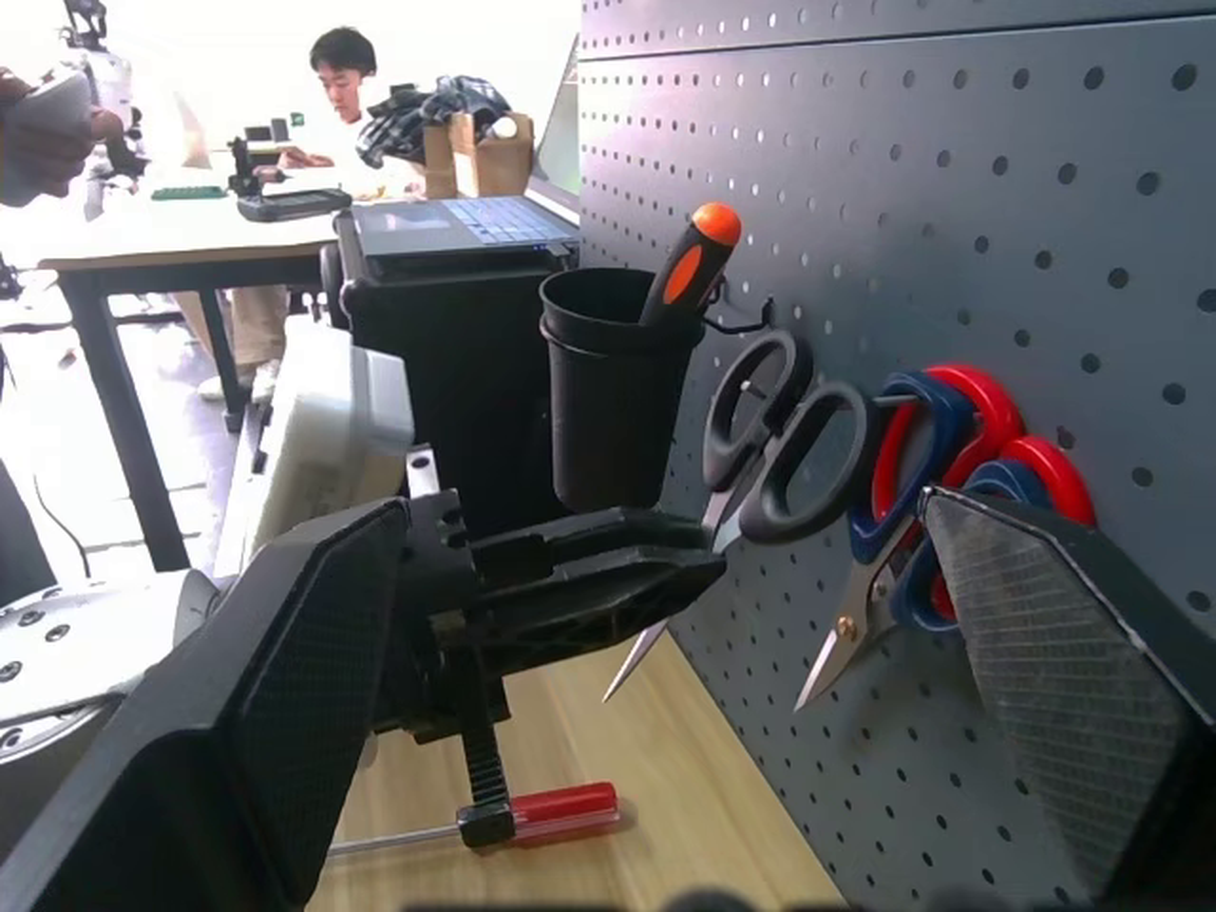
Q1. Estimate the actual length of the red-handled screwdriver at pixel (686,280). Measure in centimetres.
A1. Best guess, 5.5 cm.

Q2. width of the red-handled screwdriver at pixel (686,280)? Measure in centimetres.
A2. Around 2.3 cm across.

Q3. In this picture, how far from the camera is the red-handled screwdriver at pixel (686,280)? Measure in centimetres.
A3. 33.0 cm or so.

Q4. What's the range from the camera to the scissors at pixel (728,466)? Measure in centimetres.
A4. Its depth is about 31.7 cm.

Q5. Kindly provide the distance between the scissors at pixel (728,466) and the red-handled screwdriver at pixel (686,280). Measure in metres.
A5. I get 0.084 m.

